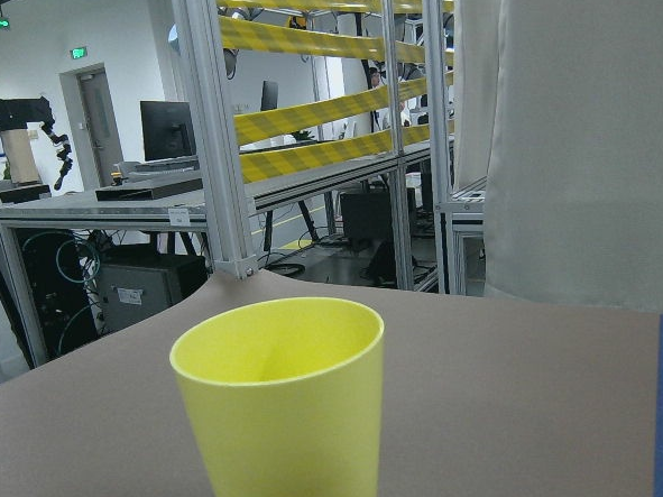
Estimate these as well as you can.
the surface at [366, 137]/the yellow cup at [283, 413] farther from lens:
surface at [366, 137]
nearest pick (the surface at [277, 321], the surface at [531, 77]):
surface at [277, 321]
the surface at [121, 415] minus the surface at [362, 402] depth (m):
0.152
camera depth of the surface at [208, 338] (m):
0.221
distance from camera to the surface at [661, 359] (m):
0.322
real distance the yellow cup at [283, 413] to the surface at [208, 338] (m):
0.064
